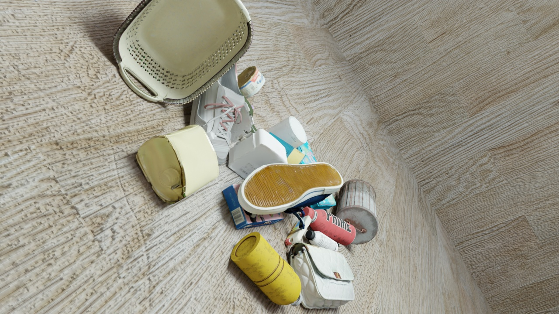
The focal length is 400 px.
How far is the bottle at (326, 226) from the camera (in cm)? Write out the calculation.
Endpoints: (303, 210), (355, 237)
Actual size: about 15.8 cm
Size in the image = sqrt((355 - 303)^2 + (237 - 210)^2) = 59 px
Distance from the camera = focal length * actual size / size in the image = 400 * 15.8 / 59 = 107.1 cm
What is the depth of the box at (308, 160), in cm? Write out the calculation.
Endpoints: (297, 147), (326, 209)
Actual size: about 20.0 cm
Size in the image = sqrt((326 - 297)^2 + (209 - 147)^2) = 68 px
Distance from the camera = focal length * actual size / size in the image = 400 * 20.0 / 68 = 117.6 cm
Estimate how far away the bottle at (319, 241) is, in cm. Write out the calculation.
Endpoints: (305, 235), (338, 244)
Actual size: about 9.0 cm
Size in the image = sqrt((338 - 305)^2 + (244 - 235)^2) = 34 px
Distance from the camera = focal length * actual size / size in the image = 400 * 9.0 / 34 = 105.9 cm
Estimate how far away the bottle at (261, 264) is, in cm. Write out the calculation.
Endpoints: (238, 241), (297, 300)
Actual size: about 15.8 cm
Size in the image = sqrt((297 - 238)^2 + (300 - 241)^2) = 83 px
Distance from the camera = focal length * actual size / size in the image = 400 * 15.8 / 83 = 76.1 cm
